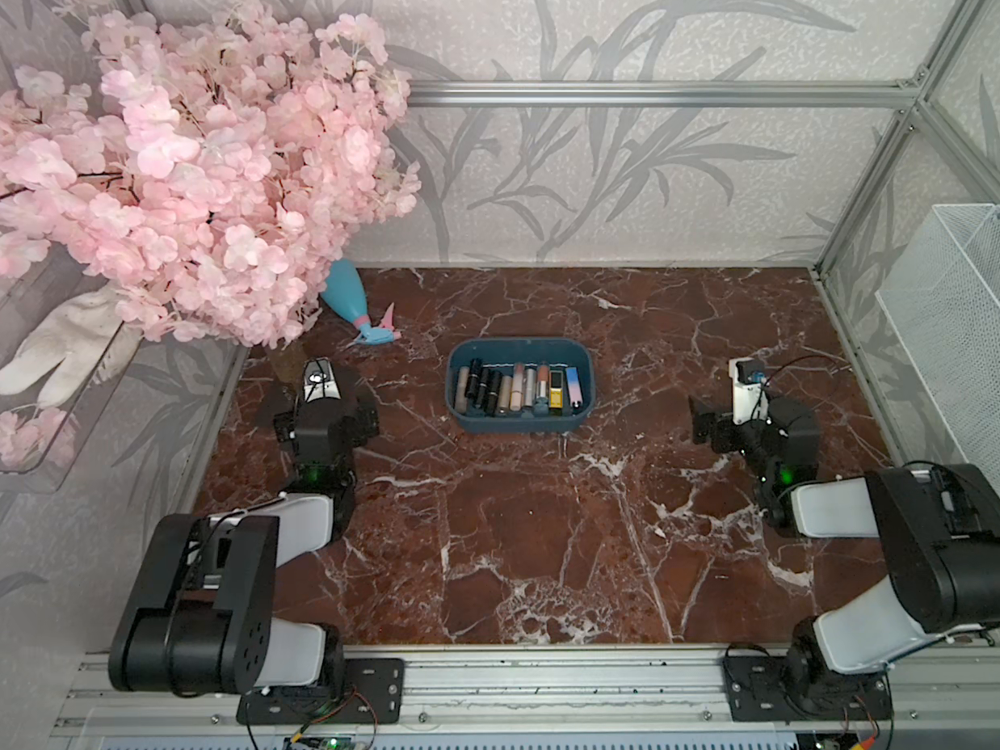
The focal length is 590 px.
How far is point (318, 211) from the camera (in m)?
0.637
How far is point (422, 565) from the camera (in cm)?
85.4
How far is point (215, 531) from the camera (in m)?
0.499
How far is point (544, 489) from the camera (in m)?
0.930
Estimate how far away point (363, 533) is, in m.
0.887
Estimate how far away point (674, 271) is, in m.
1.232
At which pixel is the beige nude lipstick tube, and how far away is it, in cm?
(460, 404), 100.6 cm
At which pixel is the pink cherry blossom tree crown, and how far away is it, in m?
(237, 212), 0.648 m
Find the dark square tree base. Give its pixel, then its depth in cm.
(283, 410), 85.4 cm
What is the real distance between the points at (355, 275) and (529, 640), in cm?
71.2
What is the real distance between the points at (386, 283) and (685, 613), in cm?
79.4
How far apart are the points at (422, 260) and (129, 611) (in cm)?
90.1
